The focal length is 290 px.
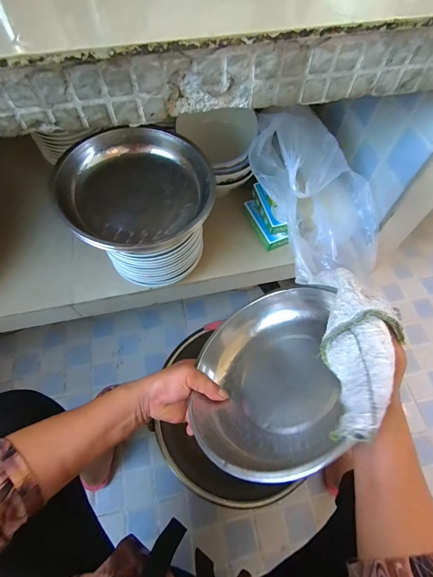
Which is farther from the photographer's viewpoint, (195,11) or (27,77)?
(195,11)

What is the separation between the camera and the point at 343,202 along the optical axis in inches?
21.61

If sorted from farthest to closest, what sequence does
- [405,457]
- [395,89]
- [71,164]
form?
[71,164]
[395,89]
[405,457]

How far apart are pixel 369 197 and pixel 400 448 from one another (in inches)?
16.17

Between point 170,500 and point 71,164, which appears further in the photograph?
point 170,500

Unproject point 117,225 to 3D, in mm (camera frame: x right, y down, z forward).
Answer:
(-148, -93, 433)

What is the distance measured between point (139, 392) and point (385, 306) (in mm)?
294

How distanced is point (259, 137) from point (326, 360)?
0.393 metres

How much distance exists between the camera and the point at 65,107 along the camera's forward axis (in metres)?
0.265

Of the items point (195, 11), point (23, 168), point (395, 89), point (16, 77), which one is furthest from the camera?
point (23, 168)

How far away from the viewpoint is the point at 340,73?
0.291 m

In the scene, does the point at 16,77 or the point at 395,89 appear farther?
the point at 395,89

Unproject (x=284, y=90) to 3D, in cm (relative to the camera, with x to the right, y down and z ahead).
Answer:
(6.8, -20.0, 29.4)

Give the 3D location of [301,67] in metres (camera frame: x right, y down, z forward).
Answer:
(0.081, -0.211, 0.278)

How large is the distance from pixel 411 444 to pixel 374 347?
0.385 ft

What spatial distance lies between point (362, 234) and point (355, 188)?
86 mm

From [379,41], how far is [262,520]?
2.956 ft

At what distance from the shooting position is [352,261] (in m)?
0.548

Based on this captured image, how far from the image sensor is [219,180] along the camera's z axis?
554 mm

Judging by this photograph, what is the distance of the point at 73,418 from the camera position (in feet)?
1.122

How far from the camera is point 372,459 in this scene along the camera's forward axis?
0.299 metres

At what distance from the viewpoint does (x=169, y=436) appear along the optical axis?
540 millimetres

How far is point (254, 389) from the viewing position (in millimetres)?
372
